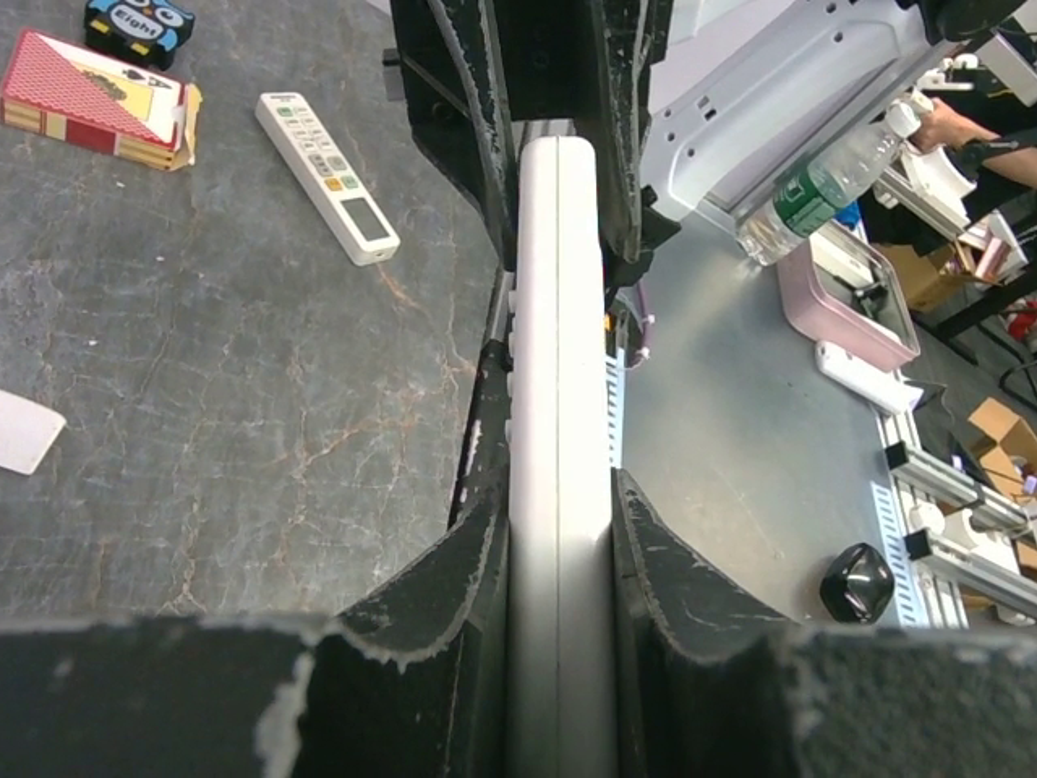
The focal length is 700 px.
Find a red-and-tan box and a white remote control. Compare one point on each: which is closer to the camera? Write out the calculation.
Red-and-tan box: pixel (81, 98), depth ≈ 42.4 cm
White remote control: pixel (295, 130), depth ≈ 51.5 cm
Depths: 42.4 < 51.5
Closer: red-and-tan box
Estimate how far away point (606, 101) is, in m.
0.162
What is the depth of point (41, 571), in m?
0.319
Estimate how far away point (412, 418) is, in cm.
47.4
